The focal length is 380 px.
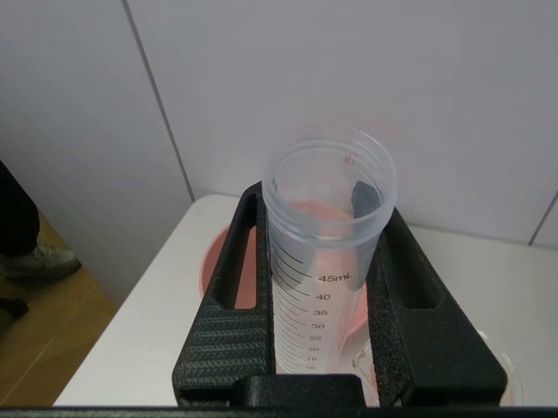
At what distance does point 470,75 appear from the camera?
0.29m

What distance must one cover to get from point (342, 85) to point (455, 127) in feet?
0.34

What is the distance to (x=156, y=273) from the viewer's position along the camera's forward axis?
1.394 feet

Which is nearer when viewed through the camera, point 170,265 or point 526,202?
point 526,202

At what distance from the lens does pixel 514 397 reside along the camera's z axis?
29.0 centimetres

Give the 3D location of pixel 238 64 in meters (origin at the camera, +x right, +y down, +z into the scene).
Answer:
(-0.038, -0.132, 0.342)

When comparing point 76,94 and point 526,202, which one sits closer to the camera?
point 526,202

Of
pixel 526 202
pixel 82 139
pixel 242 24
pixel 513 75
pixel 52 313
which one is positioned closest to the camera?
pixel 513 75

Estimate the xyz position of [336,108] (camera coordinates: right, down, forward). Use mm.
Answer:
(53, -93, 346)

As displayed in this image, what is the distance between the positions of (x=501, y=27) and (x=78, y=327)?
4.234 feet

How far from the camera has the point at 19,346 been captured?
114.1 cm

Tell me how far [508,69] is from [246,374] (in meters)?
0.31

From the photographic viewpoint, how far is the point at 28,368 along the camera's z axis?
1086 mm

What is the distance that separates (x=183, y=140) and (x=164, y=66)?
0.09m

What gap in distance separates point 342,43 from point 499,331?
28.3 cm

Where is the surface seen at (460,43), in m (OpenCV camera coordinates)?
(0.134, -0.123, 0.273)

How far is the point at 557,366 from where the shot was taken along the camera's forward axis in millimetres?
302

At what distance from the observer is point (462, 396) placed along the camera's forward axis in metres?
0.06

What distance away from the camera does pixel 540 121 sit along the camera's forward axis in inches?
11.70

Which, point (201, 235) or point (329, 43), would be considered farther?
point (201, 235)

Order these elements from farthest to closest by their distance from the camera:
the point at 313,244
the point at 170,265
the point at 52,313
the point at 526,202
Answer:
the point at 52,313 → the point at 170,265 → the point at 526,202 → the point at 313,244

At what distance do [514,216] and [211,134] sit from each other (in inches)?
12.83

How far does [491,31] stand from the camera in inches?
10.29
